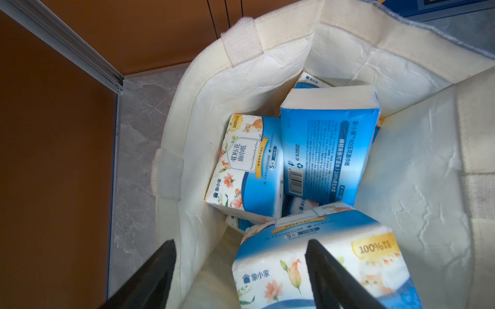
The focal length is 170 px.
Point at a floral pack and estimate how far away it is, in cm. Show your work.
Pixel: (245, 192)
Edge pixels: (216, 165), (283, 172)
Span in pixels = sqrt((283 - 216)^2 + (172 - 165)^2) = 67 px
Real span ≈ 8.5 cm
Depth = focal length * real span / span in pixels = 170 * 8.5 / 67 = 21.6 cm
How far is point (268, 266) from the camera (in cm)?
14.5
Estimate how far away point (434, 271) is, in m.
0.18
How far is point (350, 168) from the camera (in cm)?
19.0
